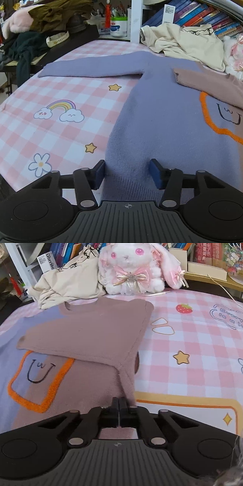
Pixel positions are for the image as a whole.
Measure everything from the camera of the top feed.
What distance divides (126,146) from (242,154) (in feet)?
0.610

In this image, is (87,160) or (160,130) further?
(160,130)

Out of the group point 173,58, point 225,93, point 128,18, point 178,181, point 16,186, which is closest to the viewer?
point 178,181

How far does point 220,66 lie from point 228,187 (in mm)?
465

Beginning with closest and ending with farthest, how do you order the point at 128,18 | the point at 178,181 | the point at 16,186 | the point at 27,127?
1. the point at 178,181
2. the point at 16,186
3. the point at 27,127
4. the point at 128,18

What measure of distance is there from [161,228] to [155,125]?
160mm

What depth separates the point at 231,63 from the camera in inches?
13.40

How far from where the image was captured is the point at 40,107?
23.7 centimetres

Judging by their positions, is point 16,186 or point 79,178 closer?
point 79,178

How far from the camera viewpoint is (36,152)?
17.2cm

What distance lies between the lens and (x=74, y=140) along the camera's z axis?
0.188m

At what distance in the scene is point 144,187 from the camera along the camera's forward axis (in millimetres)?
128

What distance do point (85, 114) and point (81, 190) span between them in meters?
0.164

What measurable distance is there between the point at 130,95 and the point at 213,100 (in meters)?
0.173

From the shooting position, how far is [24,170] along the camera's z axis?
0.152 meters

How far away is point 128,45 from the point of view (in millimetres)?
475

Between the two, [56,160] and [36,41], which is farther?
[36,41]

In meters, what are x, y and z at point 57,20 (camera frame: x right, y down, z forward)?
(-0.240, -0.375, 0.373)

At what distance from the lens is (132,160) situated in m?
0.146

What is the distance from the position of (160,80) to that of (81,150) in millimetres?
207

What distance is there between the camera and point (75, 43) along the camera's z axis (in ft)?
1.511

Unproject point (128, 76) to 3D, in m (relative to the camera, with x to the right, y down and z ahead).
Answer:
(0.015, -0.103, 0.306)

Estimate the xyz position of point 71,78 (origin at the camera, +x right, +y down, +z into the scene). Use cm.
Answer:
(-11.8, -10.3, 30.6)
